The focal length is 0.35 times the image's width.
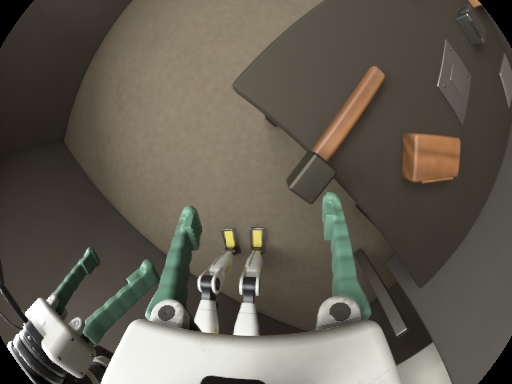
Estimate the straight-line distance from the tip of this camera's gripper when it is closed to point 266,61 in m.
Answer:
0.269

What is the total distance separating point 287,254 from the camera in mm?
1278

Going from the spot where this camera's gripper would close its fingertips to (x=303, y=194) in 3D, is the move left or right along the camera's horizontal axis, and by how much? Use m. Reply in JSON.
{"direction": "right", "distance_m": 0.068}

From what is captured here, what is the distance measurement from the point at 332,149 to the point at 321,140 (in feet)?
0.080

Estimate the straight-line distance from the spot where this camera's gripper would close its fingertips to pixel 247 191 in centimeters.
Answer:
96.5

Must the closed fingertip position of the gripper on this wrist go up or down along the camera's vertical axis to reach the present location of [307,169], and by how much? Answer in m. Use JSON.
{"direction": "up", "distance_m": 0.054}

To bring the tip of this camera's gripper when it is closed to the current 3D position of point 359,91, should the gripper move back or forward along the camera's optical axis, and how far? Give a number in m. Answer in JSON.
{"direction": "forward", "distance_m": 0.063}

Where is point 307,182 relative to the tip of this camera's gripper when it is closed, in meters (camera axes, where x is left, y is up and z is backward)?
(-0.073, 0.036, -0.080)

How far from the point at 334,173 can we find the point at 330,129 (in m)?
0.081

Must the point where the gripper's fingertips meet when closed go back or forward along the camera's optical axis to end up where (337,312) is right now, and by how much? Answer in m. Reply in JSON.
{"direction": "back", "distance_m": 0.121}

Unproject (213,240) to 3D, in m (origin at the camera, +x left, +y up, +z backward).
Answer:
(0.323, -0.369, -1.286)

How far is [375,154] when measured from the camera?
29.4cm

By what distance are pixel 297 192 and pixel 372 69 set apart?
0.276 meters

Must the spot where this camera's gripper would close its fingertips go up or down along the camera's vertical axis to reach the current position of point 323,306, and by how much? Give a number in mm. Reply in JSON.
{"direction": "down", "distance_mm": 26}

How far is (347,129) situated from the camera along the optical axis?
0.262m

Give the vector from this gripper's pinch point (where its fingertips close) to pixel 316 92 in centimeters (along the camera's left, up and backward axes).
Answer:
(-10.4, 19.9, -9.4)

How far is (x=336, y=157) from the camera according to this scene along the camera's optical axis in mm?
304

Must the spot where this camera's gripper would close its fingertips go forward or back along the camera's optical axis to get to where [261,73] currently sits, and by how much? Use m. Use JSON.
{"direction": "forward", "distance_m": 0.090}

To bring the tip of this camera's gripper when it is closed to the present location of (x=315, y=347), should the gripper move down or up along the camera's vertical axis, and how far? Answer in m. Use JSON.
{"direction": "down", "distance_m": 0.025}

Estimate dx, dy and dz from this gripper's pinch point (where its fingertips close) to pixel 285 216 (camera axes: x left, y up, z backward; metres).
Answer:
(-0.195, -0.144, -1.000)
